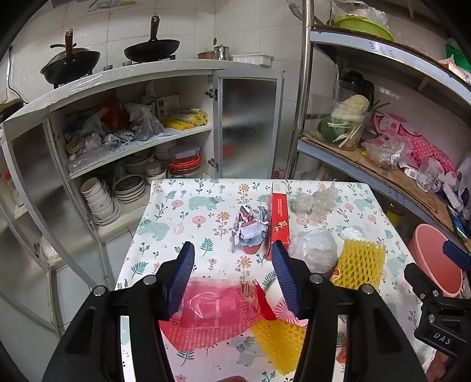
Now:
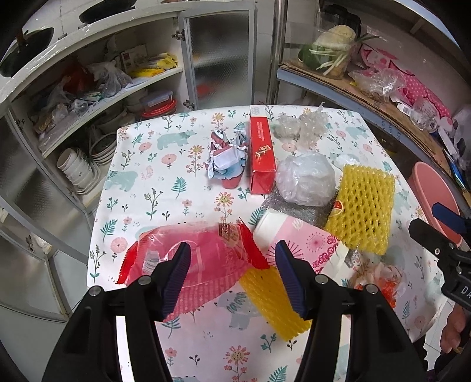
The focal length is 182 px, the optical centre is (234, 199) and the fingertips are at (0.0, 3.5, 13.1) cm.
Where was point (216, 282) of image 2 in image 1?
[230, 327]
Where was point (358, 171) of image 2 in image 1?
[355, 245]
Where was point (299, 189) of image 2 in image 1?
[306, 259]
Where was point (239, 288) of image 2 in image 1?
[249, 333]
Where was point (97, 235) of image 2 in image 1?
[127, 271]
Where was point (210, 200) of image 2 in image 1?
[232, 261]
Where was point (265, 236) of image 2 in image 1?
[275, 295]
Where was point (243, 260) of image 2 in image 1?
[256, 313]
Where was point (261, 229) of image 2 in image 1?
[272, 290]
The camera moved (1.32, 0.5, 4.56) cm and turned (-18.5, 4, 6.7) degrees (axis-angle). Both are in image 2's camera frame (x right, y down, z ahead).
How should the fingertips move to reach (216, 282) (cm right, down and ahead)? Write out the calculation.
In image 1: (230, 327)
Lens distortion: too large to triangulate
Depth: about 13.7 cm
Right of the camera: about -1.5 cm
Down from the camera: about 6.8 cm
From the fingertips = (right, down, depth) - fingertips = (-1.5, 6.8, 13.7) - (0.0, 3.5, 13.1) = (-1.5, 3.3, 0.6) cm
Would the fingertips close on that exact spot? no
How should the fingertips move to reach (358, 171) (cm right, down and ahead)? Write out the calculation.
In image 1: (355, 245)
Lens distortion: too large to triangulate
Depth: about 14.2 cm
Right of the camera: about 11.8 cm
Down from the camera: about -2.6 cm
From the fingertips = (right, down, depth) - fingertips = (11.8, -2.6, 14.2) - (0.0, 3.5, 13.1) = (11.8, -6.1, 1.1) cm
Would the fingertips close on that exact spot? no
